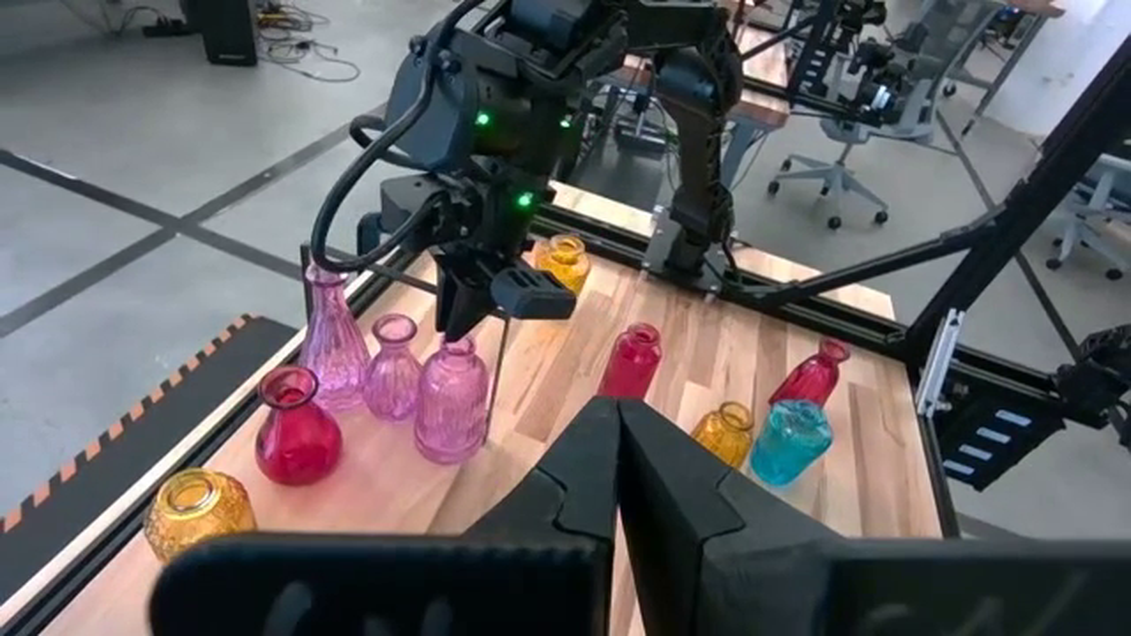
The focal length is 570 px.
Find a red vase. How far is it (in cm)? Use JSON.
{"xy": [633, 359], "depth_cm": 58.5}
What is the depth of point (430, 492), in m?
0.506
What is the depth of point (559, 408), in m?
0.663
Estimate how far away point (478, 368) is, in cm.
49.9
